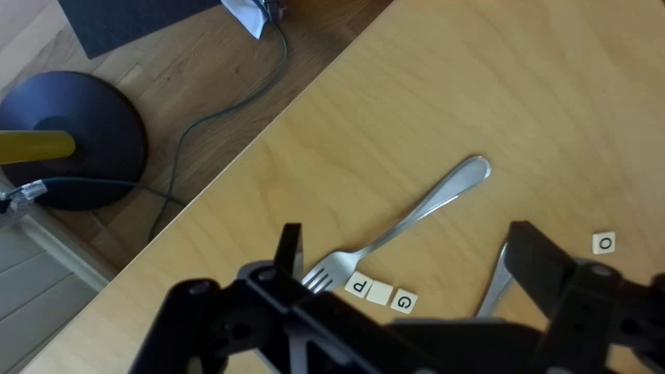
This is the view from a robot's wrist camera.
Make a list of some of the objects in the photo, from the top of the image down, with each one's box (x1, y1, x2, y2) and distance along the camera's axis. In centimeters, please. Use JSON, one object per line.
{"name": "black round base", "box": [0, 72, 148, 210], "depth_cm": 94.6}
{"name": "yellow pole", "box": [0, 131, 75, 165], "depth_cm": 72.4}
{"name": "silver fork", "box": [301, 155, 491, 293], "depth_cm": 31.8}
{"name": "white paper", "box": [21, 180, 47, 201], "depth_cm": 89.2}

